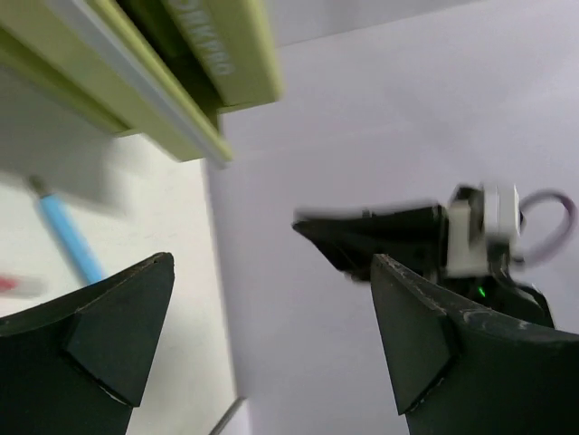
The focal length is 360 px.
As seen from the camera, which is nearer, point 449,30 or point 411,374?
point 411,374

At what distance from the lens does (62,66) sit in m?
0.213

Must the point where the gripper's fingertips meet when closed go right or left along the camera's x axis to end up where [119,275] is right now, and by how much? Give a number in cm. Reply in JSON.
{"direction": "left", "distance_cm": 4.7}

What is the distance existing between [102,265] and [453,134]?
686 millimetres

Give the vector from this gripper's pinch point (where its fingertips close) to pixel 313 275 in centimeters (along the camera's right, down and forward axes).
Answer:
(6.9, 9.5, 59.0)

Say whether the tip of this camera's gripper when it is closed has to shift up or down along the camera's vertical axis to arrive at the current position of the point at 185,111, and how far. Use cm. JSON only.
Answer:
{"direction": "up", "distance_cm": 9.8}

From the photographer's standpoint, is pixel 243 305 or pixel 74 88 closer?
pixel 74 88

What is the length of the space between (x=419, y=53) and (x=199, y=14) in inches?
25.61

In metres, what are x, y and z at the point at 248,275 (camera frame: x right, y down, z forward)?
(-0.073, 0.115, 0.758)

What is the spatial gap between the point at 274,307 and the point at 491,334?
699mm

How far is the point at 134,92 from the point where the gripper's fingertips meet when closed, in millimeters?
161

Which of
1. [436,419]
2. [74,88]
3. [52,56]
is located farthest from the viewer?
[74,88]

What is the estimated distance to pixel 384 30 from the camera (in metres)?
0.779

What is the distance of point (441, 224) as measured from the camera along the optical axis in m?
0.297

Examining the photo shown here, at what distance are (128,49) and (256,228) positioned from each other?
0.589m

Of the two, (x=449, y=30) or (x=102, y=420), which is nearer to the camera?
(x=102, y=420)

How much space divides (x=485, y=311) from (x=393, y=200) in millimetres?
673

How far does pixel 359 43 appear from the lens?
2.572ft

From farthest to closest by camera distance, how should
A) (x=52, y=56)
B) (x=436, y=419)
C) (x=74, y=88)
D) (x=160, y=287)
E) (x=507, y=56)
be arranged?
(x=507, y=56) → (x=74, y=88) → (x=52, y=56) → (x=160, y=287) → (x=436, y=419)

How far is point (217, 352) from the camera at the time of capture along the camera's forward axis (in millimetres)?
605

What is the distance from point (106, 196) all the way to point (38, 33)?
0.702 ft

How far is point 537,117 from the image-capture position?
2.293ft

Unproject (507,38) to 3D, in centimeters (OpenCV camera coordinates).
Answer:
(46.8, -38.0, 73.2)

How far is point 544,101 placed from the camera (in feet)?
2.299

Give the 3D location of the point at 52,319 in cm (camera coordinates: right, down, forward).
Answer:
(-5.1, 2.2, 7.9)

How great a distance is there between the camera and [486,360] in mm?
64

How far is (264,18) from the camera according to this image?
0.936 ft
